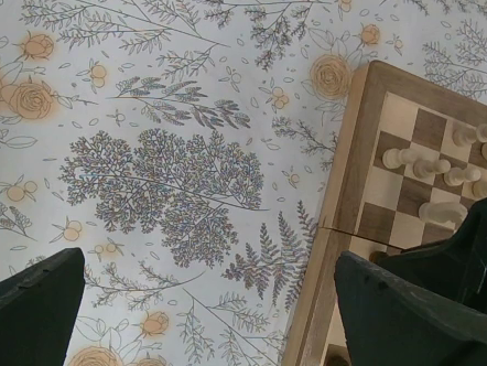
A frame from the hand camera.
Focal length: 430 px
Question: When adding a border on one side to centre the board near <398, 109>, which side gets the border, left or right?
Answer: right

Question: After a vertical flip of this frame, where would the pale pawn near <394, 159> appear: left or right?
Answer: right

